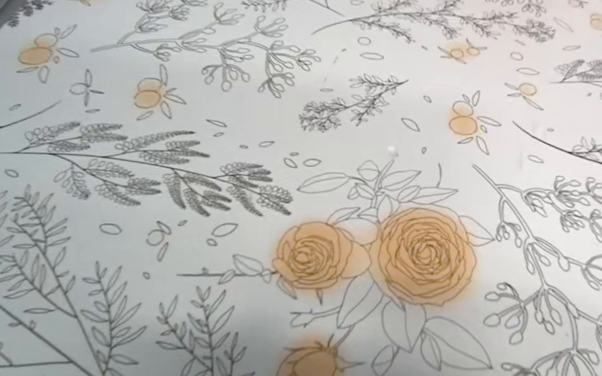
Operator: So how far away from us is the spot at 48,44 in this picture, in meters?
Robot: ~0.265 m
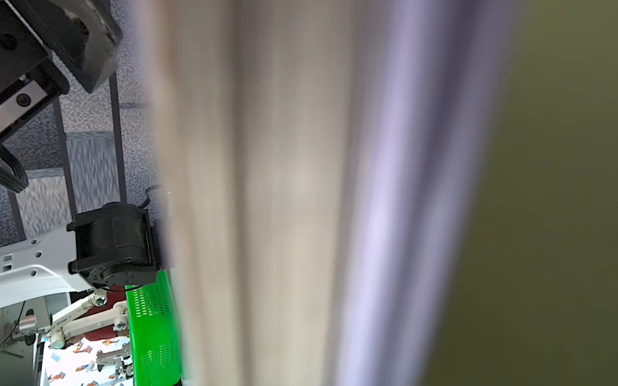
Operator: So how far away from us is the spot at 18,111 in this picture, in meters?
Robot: ~0.152 m
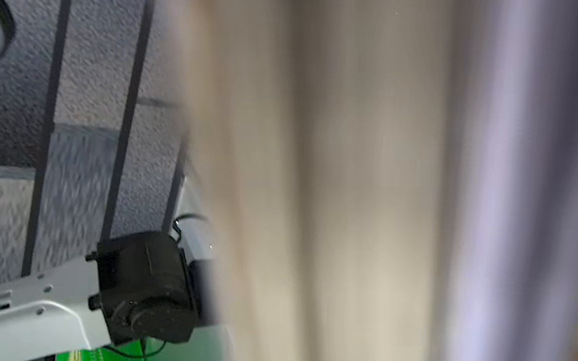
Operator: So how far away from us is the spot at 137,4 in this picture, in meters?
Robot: ~0.675 m
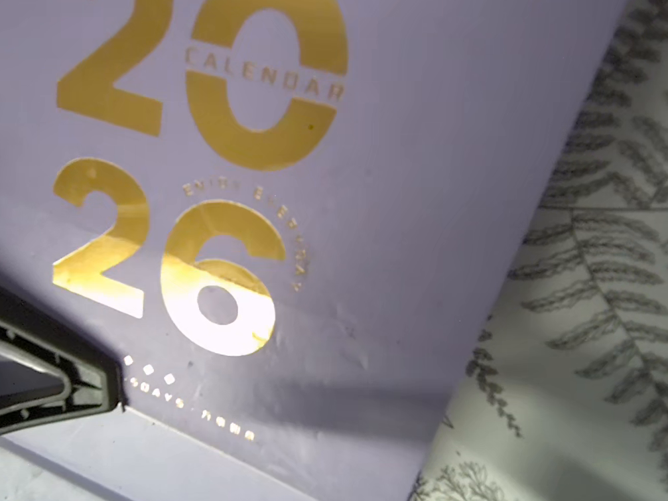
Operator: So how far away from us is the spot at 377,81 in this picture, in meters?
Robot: ~0.088 m
